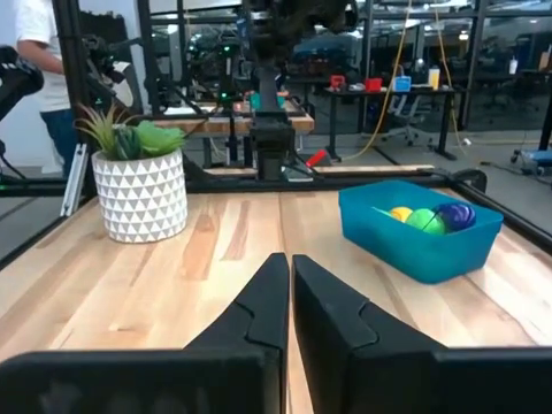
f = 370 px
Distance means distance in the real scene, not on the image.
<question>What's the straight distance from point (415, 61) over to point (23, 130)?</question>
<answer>4.36 m</answer>
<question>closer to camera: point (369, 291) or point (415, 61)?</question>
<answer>point (369, 291)</answer>
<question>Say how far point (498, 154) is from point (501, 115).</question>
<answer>0.73 m</answer>
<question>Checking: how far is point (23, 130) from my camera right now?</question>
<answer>3.80 m</answer>
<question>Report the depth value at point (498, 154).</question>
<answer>4.63 m</answer>
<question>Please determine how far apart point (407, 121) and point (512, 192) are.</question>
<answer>2.08 m</answer>
